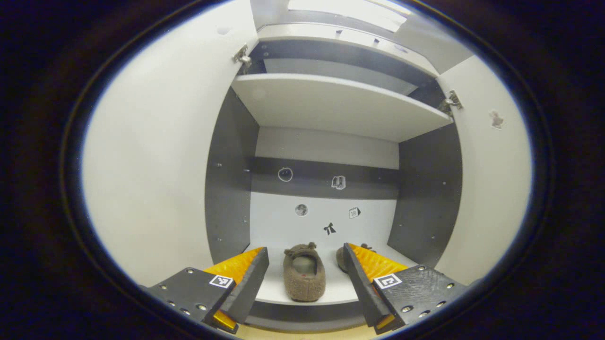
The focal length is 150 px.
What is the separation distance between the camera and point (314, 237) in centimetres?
47.7

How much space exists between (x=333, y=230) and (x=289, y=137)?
15.55 inches

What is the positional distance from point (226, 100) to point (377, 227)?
2.077 ft

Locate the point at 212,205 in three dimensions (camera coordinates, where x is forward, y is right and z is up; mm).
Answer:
(225, -158, -65)

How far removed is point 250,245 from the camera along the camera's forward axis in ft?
1.49

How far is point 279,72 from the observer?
383 mm

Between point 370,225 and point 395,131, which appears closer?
point 395,131

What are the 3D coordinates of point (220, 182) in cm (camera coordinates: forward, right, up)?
(25.4, -15.4, -2.0)

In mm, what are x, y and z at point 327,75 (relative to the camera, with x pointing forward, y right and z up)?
(381, 79, 349)

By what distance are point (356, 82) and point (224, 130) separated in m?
0.26

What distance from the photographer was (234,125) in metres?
0.28

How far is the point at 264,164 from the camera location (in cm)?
48.5

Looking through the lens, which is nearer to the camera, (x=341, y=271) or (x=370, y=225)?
(x=341, y=271)

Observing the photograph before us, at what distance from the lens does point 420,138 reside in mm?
383

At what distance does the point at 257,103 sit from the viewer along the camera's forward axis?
313 mm

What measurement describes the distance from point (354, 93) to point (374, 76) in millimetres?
227

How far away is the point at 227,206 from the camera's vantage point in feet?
0.95

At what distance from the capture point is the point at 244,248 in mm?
397

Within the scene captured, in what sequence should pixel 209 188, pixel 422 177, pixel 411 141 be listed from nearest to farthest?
1. pixel 209 188
2. pixel 422 177
3. pixel 411 141

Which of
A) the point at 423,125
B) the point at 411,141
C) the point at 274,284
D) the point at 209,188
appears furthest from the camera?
the point at 411,141

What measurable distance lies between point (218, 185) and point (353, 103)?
334 millimetres

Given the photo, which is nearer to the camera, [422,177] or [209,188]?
[209,188]

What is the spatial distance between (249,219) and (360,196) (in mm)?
391
